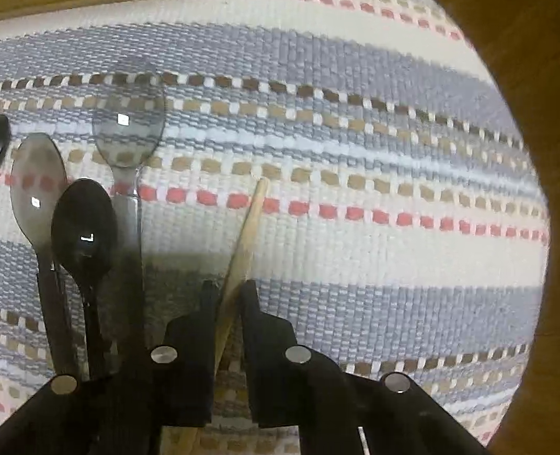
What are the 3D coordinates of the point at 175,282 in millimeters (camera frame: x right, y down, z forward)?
(-43, 23, 127)

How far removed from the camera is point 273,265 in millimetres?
134

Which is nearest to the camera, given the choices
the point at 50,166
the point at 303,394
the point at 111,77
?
the point at 303,394

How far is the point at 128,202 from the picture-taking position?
12.7cm

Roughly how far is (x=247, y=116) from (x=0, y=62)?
0.164m

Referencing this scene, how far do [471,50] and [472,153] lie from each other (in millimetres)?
80

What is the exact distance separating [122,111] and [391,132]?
0.130 metres

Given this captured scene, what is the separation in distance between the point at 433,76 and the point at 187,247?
0.536 feet

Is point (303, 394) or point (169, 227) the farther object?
point (169, 227)

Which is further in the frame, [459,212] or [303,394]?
[459,212]

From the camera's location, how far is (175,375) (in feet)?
0.230

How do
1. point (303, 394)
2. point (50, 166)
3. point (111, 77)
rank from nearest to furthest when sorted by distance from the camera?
point (303, 394) → point (50, 166) → point (111, 77)

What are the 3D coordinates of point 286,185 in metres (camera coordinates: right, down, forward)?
(0.003, -0.018, 0.138)

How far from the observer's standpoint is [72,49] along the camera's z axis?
0.130 metres

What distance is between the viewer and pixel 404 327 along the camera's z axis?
0.141 meters

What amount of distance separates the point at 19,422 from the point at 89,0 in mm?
207

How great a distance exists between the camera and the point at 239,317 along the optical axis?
0.425ft

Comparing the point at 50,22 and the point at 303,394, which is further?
the point at 50,22

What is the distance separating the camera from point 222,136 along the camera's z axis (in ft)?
0.448

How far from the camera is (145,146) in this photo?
0.130m

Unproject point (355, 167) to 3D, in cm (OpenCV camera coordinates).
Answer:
(3.5, -2.7, 14.4)

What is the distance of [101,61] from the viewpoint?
0.132m

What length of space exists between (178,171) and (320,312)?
8.6 cm
